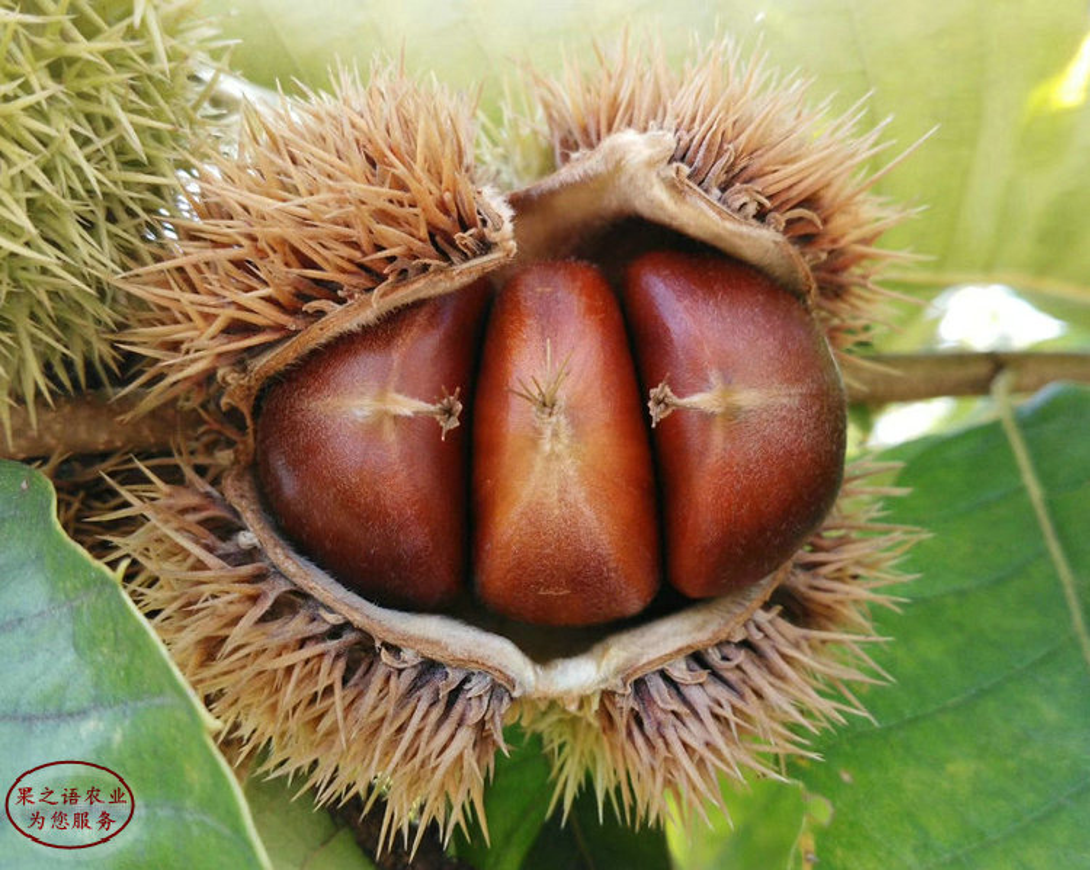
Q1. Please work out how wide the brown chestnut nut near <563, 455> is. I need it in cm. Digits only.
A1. 1.4

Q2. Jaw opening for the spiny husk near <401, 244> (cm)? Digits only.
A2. 6.3

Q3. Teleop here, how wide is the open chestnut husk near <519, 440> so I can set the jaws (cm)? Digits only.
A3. 6.8

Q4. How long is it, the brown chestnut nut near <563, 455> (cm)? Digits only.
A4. 2.9

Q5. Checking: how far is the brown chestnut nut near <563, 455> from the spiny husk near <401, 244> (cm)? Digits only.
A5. 2.2

